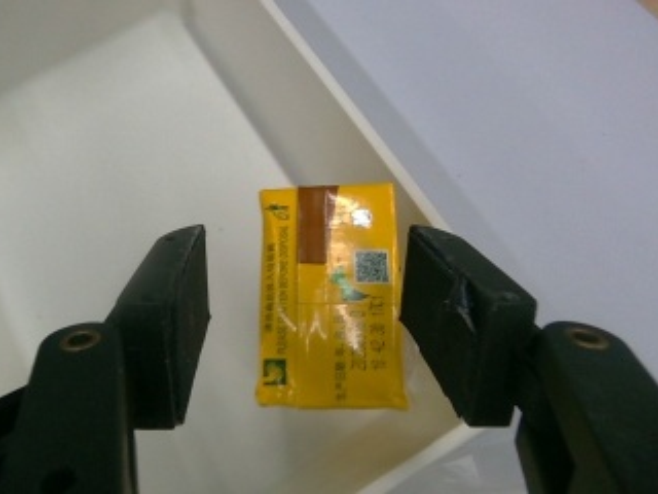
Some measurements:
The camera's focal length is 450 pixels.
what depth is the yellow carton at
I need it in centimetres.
11.8 centimeters
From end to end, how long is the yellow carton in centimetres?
6.0 centimeters
